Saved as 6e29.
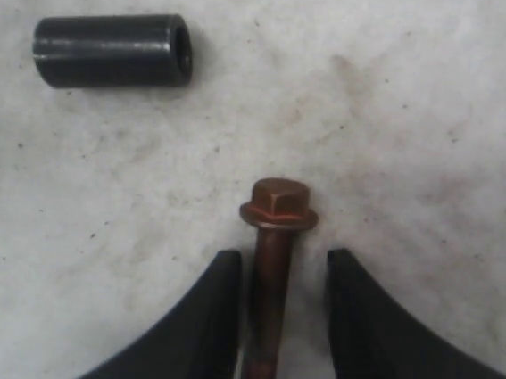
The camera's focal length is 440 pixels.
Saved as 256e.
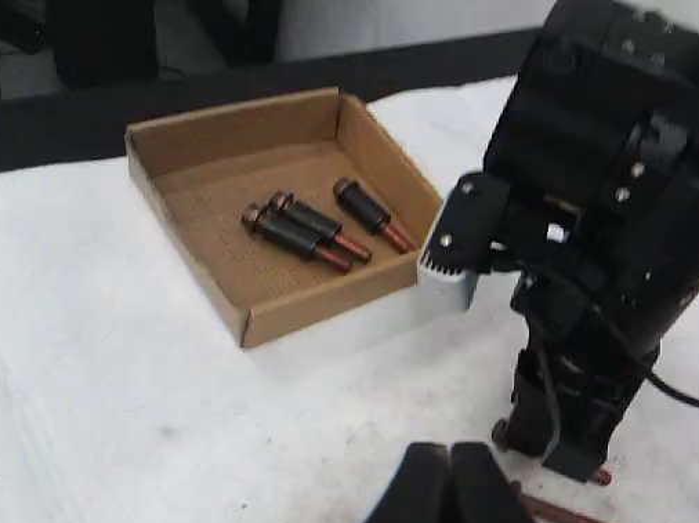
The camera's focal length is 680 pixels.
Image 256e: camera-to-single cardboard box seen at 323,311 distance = 0.41 m
